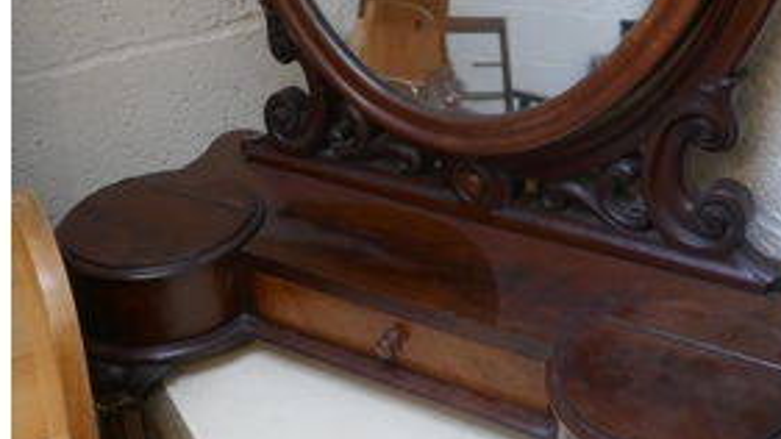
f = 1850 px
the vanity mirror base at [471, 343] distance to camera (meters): 1.35
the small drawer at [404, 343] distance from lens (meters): 1.38
